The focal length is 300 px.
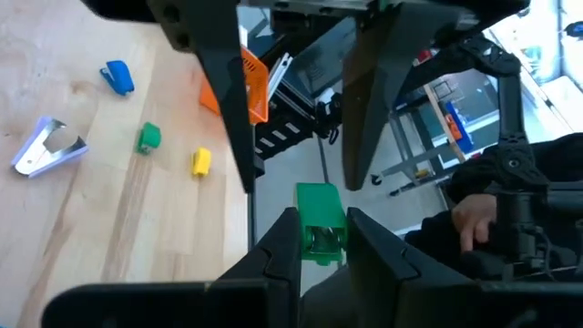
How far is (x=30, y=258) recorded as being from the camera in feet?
0.776

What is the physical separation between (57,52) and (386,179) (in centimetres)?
373.9

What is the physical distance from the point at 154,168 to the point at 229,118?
0.949ft

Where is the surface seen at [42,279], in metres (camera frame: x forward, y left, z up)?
(0.237, 0.204, -0.091)

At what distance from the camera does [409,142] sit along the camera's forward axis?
3.645 meters

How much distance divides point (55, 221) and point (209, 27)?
261mm

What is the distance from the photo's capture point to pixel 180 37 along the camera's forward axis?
11.8 cm

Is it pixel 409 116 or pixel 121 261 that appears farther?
pixel 409 116

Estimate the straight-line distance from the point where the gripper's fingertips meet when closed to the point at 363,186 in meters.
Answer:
3.246

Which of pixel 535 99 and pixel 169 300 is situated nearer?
pixel 169 300

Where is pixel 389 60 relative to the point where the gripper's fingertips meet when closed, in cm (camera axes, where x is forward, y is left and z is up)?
(0.7, -2.8, 6.1)

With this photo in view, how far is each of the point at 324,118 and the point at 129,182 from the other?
1.712ft

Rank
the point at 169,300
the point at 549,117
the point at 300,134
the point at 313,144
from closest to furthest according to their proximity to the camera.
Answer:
the point at 169,300, the point at 300,134, the point at 313,144, the point at 549,117

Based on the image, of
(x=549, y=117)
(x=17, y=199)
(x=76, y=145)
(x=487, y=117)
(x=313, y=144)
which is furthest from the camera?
(x=549, y=117)

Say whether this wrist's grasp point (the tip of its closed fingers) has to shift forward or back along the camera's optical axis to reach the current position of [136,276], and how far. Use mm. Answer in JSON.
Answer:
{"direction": "forward", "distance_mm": 183}

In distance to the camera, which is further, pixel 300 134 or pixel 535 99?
pixel 535 99

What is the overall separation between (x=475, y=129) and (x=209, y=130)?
12.114ft

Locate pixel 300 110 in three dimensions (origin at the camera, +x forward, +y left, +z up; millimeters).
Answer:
(714, -15, 136)

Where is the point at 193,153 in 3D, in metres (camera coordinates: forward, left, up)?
(0.419, 0.143, 0.019)

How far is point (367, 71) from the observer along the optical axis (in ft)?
0.407

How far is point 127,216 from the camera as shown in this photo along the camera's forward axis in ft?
1.021

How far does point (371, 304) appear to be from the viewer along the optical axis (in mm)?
72

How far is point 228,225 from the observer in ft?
1.359

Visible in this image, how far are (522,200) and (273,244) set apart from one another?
0.550 m

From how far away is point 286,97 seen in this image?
686 mm

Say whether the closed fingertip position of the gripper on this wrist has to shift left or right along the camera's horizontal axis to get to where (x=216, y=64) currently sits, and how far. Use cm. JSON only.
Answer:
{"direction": "left", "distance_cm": 3.8}

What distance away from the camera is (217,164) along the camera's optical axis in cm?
44.7
